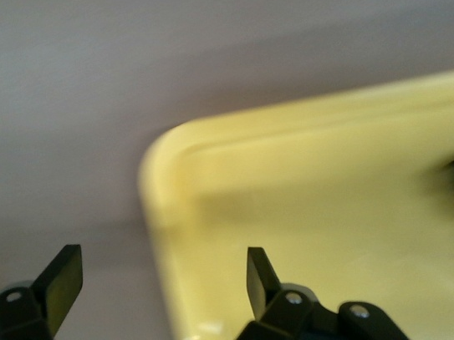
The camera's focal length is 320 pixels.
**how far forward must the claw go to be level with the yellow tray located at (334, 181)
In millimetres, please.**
Approximately 64 mm.

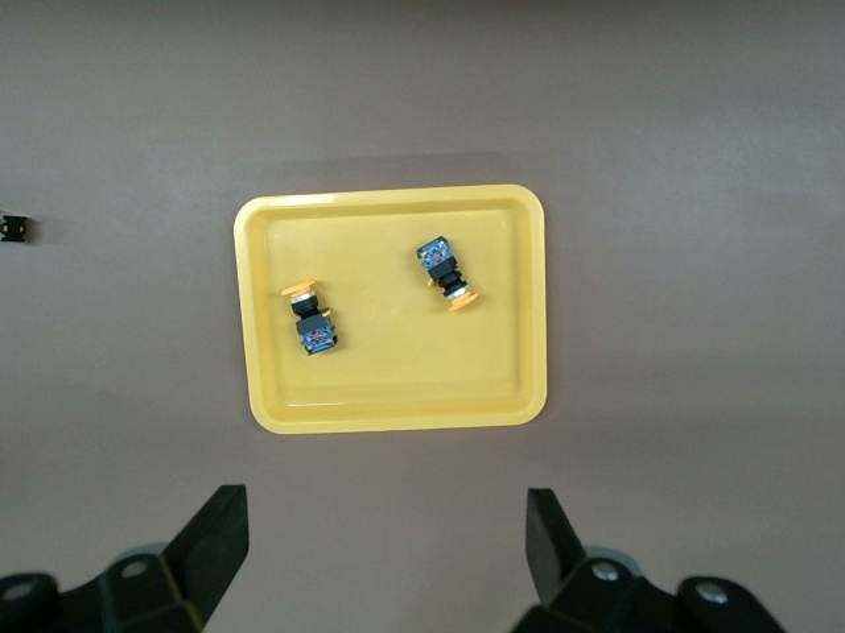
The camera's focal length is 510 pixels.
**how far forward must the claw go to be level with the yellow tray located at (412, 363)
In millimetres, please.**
Approximately 431 mm.

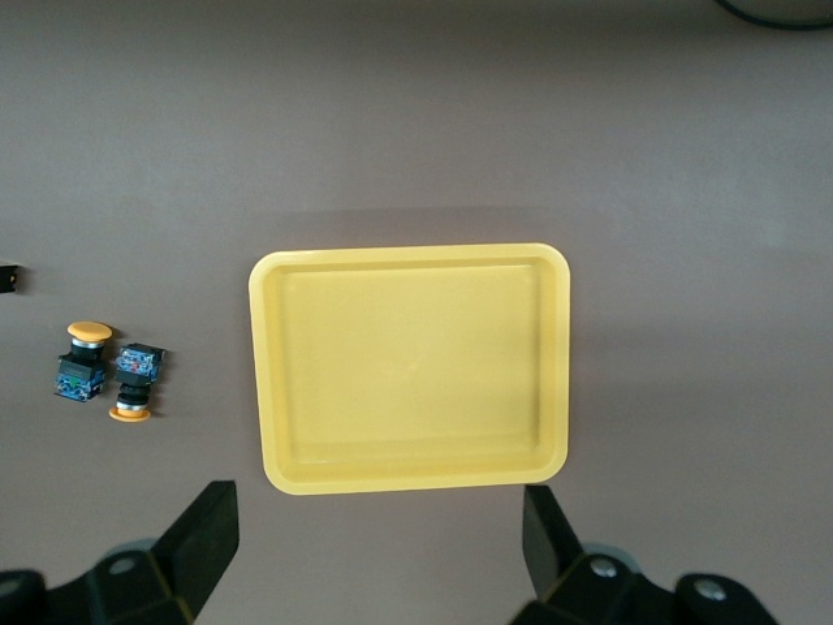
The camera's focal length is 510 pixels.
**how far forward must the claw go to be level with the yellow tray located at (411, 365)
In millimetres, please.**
Approximately 398 mm.

